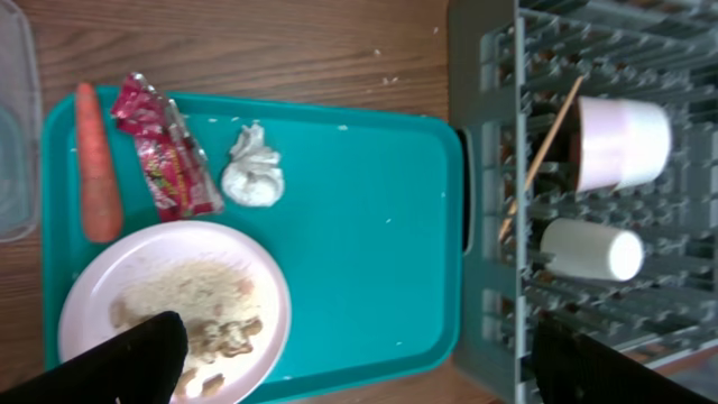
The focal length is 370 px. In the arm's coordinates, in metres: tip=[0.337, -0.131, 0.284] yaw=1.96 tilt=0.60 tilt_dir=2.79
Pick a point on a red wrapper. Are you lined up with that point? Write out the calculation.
Red wrapper: pixel (146, 112)
Spot straight below the gripper: (239, 230)
Offset right in the image ≈ -0.073 m
Offset up in the image ≈ 0.098 m
Image right, in the arm's axes = (cos(yaw), sin(yaw)) = (cos(1.96), sin(1.96)) = (-0.379, 0.925)
Image up, in the arm's axes = (-sin(yaw), cos(yaw)) = (-0.925, -0.379)
Move = offset right × image right + offset up × image up = -0.073 × (-0.379, 0.925) + 0.098 × (-0.925, -0.379) = (-0.063, -0.105) m
Target = tip + move = (0.337, -0.131) + (-0.063, -0.105) = (0.274, -0.236) m
Length of the move = √((-0.063)² + (-0.105)²) = 0.122 m
Lined up (within 0.02 m)? 0.122 ≥ 0.02, so no
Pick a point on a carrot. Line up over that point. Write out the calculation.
Carrot: pixel (101, 205)
Spot straight below the gripper: (239, 230)
Offset right in the image ≈ -0.108 m
Offset up in the image ≈ 0.025 m
Image right, in the arm's axes = (cos(yaw), sin(yaw)) = (cos(1.96), sin(1.96)) = (-0.379, 0.925)
Image up, in the arm's axes = (-sin(yaw), cos(yaw)) = (-0.925, -0.379)
Move = offset right × image right + offset up × image up = -0.108 × (-0.379, 0.925) + 0.025 × (-0.925, -0.379) = (0.018, -0.109) m
Target = tip + move = (0.337, -0.131) + (0.018, -0.109) = (0.355, -0.240) m
Length of the move = √(0.018² + (-0.109)²) = 0.110 m
Lined up before moving (within 0.02 m)? 0.110 ≥ 0.02, so no
